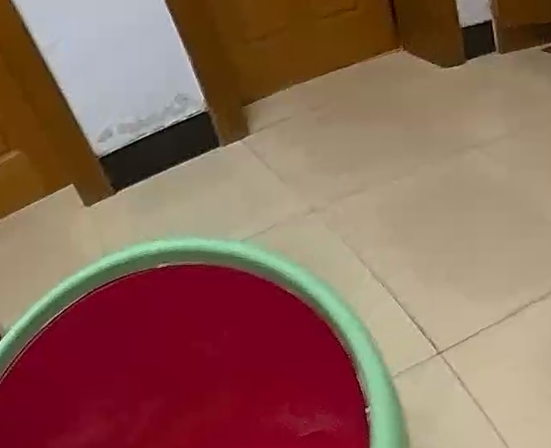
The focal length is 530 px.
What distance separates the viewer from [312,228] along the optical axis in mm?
1197

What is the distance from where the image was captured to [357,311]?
97.1 centimetres

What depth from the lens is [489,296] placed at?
36.81 inches

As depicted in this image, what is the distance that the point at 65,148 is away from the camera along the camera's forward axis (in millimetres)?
1404

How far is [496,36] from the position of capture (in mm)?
1806

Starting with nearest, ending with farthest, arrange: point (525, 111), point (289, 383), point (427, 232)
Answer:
1. point (289, 383)
2. point (427, 232)
3. point (525, 111)

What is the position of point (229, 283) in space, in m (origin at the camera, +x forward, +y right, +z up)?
(0.274, -0.024, -0.031)

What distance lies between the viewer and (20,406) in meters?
0.273

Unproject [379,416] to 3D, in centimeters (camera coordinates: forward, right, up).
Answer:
(17.9, 3.9, -6.5)

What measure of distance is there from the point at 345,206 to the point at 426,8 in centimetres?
100.6

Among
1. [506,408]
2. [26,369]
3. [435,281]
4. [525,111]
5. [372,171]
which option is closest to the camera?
[26,369]

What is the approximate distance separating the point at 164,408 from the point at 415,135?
1.273 m

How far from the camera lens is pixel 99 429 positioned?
0.312 metres

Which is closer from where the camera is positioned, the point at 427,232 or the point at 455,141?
the point at 427,232

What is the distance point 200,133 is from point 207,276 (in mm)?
1332

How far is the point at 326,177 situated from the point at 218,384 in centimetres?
106.4

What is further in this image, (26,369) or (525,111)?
(525,111)

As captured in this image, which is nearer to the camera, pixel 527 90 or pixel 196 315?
pixel 196 315

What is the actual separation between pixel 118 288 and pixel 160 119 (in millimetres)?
1281

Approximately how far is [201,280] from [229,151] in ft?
4.321

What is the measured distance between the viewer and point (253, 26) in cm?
170.0

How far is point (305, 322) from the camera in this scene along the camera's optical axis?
25.5 cm

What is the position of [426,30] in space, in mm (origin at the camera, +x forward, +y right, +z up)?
(1815, 587, 728)
